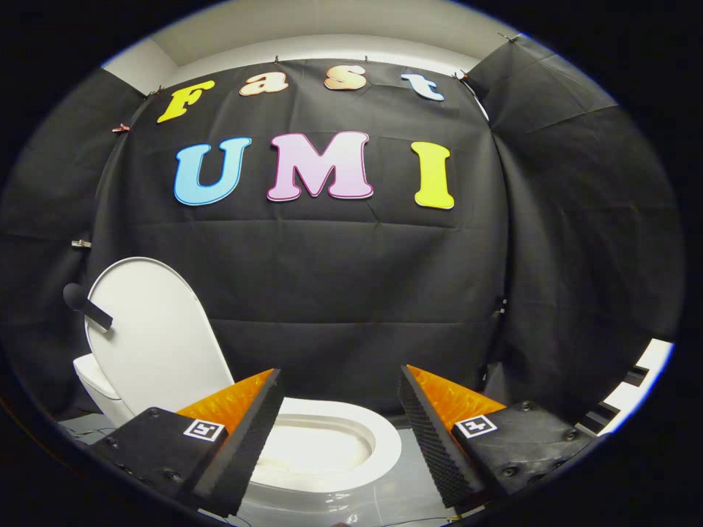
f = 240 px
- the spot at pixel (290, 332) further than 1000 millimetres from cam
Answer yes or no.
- no
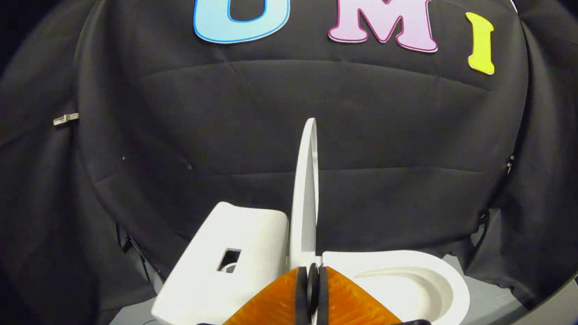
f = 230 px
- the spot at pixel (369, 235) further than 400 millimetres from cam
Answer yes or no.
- yes
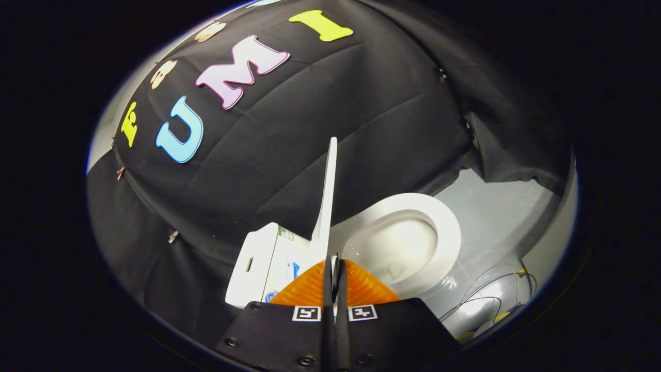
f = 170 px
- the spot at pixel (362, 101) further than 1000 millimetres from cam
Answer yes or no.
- no
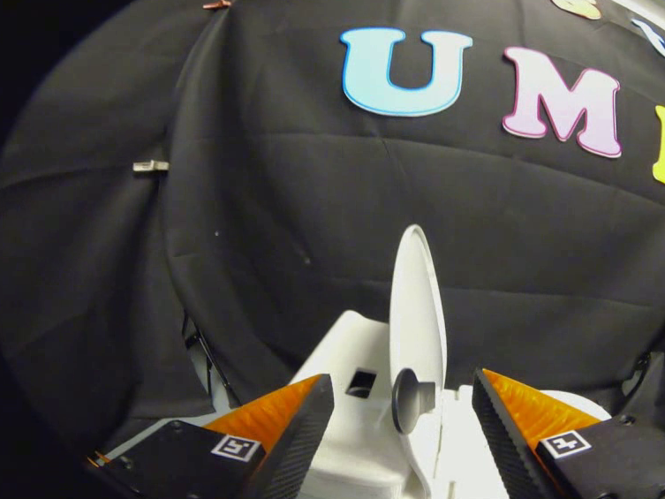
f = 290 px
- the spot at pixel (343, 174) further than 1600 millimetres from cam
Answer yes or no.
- no
